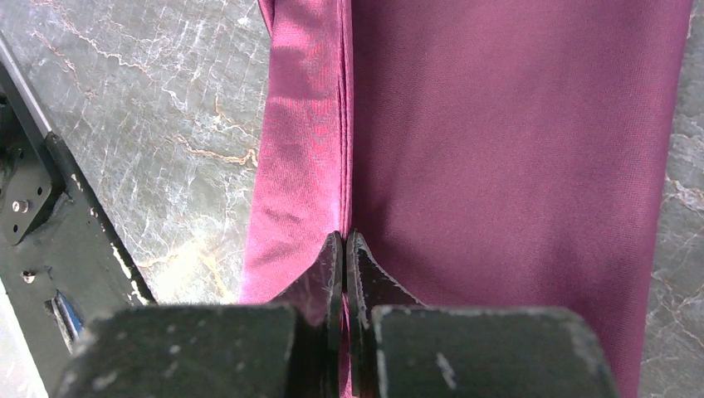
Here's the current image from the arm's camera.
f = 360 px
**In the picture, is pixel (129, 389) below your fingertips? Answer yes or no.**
Yes.

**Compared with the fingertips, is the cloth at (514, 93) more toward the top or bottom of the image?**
Top.

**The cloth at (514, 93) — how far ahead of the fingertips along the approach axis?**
Approx. 4.0 cm.

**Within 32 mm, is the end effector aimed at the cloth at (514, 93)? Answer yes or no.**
no

